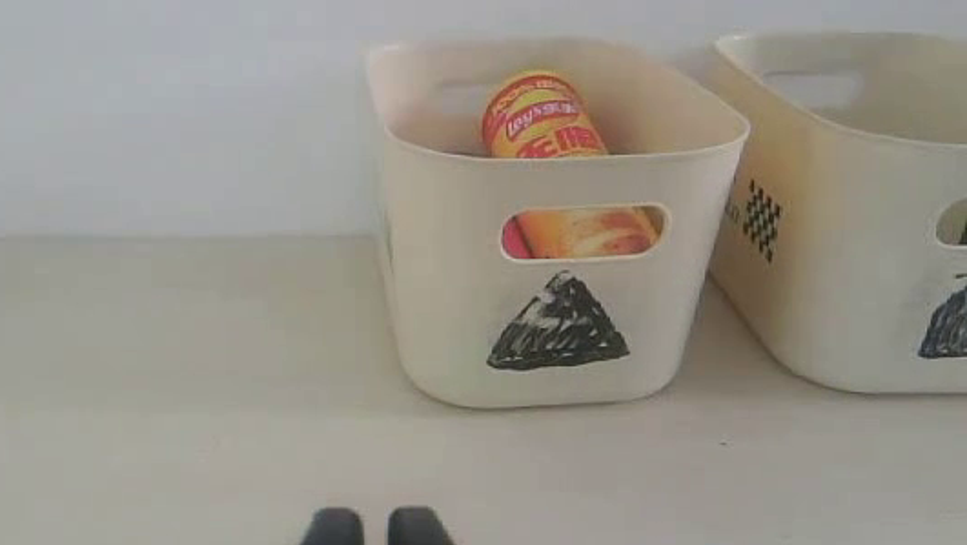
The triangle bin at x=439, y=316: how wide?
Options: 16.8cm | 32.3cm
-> 16.8cm
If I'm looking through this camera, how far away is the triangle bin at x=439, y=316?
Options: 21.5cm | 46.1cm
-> 46.1cm
